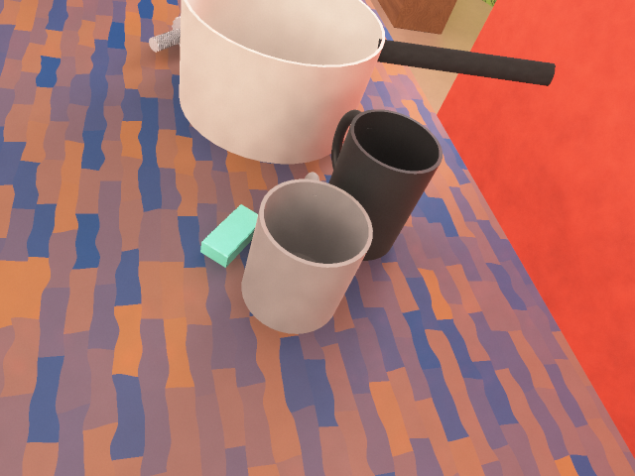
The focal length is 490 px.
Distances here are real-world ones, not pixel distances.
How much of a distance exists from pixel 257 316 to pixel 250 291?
0.074ft

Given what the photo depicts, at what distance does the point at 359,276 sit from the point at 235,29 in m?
0.340

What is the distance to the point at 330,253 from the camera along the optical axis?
41.1cm

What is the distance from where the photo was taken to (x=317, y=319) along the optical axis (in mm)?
374

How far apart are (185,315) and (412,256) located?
218mm

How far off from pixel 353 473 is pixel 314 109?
1.010 ft

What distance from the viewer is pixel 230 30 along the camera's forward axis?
574mm

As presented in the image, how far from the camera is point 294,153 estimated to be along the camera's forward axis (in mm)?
498

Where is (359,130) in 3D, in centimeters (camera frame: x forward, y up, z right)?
(41.8, 9.1, 3.6)

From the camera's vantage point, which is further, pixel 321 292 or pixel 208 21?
pixel 208 21

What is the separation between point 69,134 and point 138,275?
0.173 m

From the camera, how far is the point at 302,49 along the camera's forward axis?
1.985ft

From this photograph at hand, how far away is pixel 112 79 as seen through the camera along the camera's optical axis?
0.523 m

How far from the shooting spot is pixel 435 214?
515mm

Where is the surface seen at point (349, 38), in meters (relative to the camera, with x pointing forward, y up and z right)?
(0.559, 0.227, 0.037)

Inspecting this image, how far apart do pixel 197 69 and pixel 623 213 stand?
0.693 m

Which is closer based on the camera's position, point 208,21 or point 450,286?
point 450,286

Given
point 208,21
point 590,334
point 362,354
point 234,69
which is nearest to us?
point 362,354

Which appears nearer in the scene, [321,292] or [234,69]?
[321,292]

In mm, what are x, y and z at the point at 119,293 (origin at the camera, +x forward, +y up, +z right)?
(366, -41, -147)

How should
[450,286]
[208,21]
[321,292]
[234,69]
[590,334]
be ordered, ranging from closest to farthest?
[321,292] → [234,69] → [450,286] → [208,21] → [590,334]

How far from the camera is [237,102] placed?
45.1 centimetres

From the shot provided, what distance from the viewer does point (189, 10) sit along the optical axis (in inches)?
16.90
